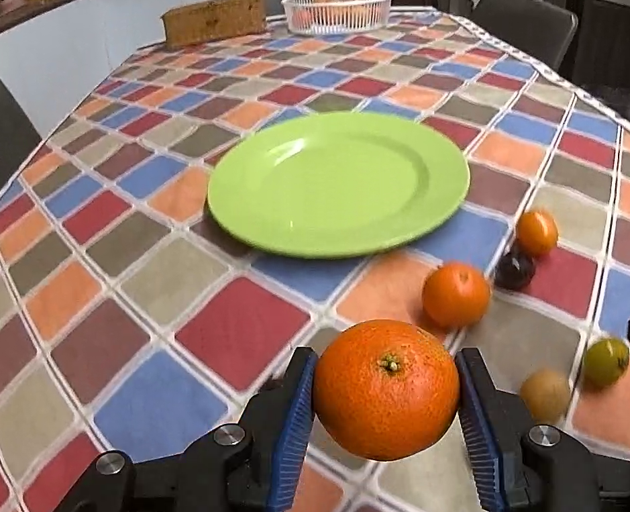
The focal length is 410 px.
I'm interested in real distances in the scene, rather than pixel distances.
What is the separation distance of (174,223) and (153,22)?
6.238ft

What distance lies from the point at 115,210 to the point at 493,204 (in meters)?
0.355

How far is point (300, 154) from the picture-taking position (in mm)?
397

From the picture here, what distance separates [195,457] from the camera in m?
0.074

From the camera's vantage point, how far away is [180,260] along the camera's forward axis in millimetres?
311

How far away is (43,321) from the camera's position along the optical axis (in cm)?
28.0

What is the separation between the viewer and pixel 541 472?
2.48 inches

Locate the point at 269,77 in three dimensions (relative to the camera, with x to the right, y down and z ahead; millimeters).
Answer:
(-81, -282, 615)

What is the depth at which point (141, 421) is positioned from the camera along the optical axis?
213 mm

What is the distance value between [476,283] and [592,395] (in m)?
0.097

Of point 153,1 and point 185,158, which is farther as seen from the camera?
point 153,1

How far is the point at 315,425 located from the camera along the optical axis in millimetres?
203

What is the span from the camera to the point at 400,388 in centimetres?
9.6

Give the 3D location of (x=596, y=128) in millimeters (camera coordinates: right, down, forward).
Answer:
(352, -166, 419)

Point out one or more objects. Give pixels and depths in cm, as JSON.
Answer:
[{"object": "brown fruit", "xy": [545, 393], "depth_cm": 17.1}, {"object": "green tomato", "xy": [606, 363], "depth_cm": 17.7}, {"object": "empty green plate", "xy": [337, 184], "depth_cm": 35.6}, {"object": "wicker box", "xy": [213, 24], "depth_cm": 87.8}, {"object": "dark plum", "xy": [515, 269], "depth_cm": 24.0}, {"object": "white basket", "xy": [337, 9], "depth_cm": 78.9}]

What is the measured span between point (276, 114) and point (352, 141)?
13.8 cm

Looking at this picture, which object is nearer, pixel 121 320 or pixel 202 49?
pixel 121 320

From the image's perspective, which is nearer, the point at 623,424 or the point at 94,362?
the point at 623,424
